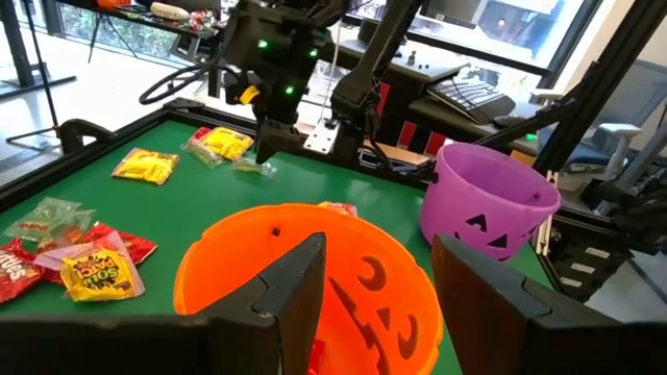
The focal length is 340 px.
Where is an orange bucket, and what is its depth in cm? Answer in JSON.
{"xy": [376, 277], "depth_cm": 30.0}
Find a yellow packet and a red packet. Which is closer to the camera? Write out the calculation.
Yellow packet: at (223, 141), depth ≈ 61.0 cm
Red packet: at (19, 272), depth ≈ 31.1 cm
Depths: 31.1 < 61.0
Closer: red packet
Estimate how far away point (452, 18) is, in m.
0.973
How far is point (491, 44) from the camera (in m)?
3.271
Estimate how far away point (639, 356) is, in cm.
3.8
